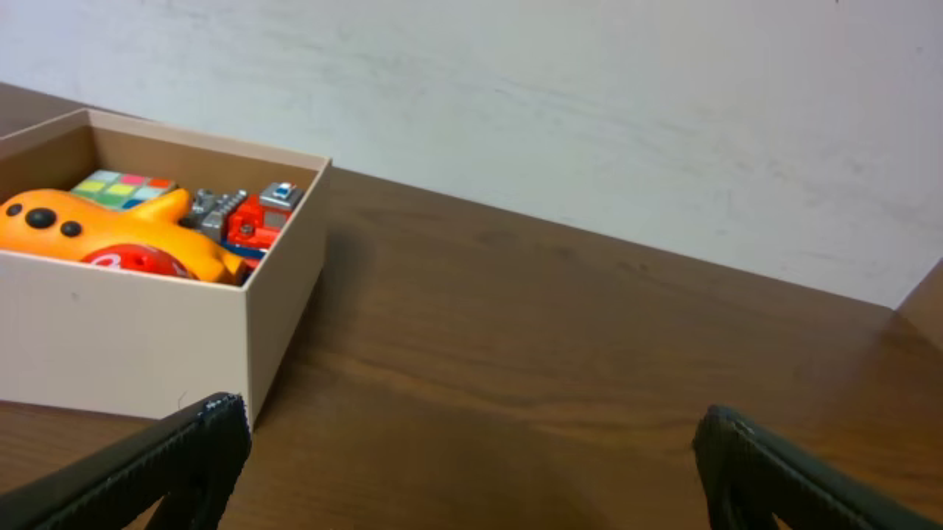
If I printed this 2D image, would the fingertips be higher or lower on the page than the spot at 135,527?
Higher

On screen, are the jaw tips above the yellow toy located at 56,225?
No

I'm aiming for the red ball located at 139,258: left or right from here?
Left

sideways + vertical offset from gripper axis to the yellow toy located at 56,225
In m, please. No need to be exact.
0.23 m left, then 0.02 m down

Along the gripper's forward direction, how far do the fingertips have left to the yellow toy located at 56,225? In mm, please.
180 mm

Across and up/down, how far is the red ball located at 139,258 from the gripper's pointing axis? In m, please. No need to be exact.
0.18 m left, then 0.03 m down

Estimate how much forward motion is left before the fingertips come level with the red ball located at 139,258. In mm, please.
160 mm

